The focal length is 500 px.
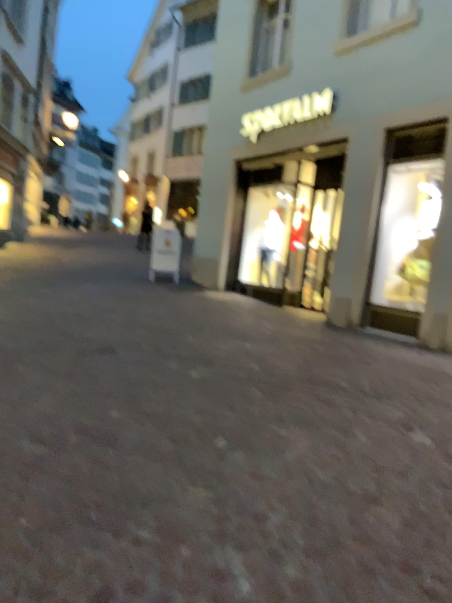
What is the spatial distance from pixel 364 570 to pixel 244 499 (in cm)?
62

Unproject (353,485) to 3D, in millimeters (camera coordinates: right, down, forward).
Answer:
(633, 941, 2496)

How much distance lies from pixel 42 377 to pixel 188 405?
4.13 feet

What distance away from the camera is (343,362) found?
463 cm

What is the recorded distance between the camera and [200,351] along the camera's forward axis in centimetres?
471

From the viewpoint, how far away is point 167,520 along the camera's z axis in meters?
2.13

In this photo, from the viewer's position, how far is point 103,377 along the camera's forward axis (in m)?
3.94

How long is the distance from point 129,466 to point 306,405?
1.41 metres

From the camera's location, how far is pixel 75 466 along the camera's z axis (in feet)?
8.44

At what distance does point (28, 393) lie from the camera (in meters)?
3.57

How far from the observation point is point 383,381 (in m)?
4.14

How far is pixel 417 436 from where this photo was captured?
309cm

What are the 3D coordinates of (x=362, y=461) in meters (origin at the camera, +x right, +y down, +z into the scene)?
(0.75, 0.91, 2.74)

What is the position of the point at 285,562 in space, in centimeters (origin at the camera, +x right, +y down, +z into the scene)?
(23, 101, 191)

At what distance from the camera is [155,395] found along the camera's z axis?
3.60m

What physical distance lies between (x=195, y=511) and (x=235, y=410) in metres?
1.23

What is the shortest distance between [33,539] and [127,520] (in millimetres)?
371
